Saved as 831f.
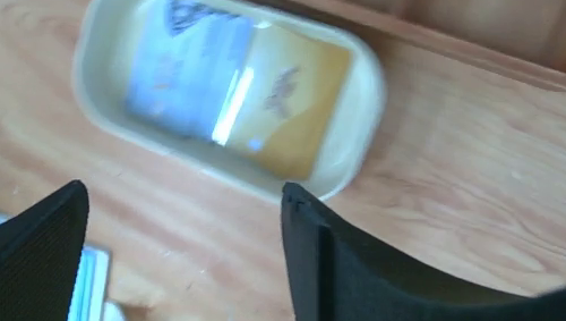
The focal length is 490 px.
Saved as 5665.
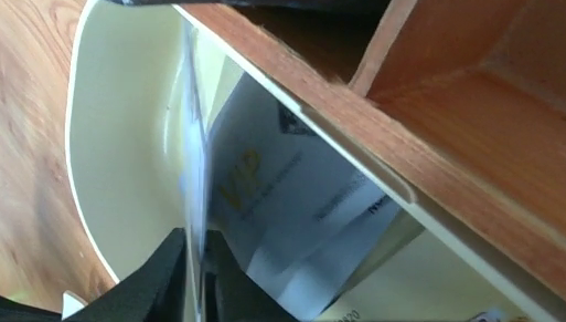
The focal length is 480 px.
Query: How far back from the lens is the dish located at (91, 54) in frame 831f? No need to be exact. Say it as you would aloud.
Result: thirty-one centimetres
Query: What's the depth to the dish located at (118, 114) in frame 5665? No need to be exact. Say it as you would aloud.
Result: sixteen centimetres
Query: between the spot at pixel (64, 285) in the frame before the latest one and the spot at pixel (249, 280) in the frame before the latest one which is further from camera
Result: the spot at pixel (249, 280) in the frame before the latest one
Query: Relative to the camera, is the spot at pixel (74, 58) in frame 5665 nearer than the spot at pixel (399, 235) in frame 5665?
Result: no
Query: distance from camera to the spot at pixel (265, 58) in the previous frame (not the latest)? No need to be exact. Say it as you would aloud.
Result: thirty-one centimetres
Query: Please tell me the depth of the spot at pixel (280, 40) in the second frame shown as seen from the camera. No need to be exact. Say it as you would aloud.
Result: eight centimetres
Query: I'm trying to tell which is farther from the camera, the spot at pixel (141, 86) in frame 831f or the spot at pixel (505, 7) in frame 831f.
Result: the spot at pixel (141, 86) in frame 831f
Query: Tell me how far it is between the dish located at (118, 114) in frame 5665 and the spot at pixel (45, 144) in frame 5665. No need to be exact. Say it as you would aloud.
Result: sixteen centimetres
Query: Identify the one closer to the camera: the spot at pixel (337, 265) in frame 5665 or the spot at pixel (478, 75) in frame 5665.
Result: the spot at pixel (478, 75) in frame 5665
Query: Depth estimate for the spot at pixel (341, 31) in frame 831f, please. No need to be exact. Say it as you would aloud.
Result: twenty-eight centimetres
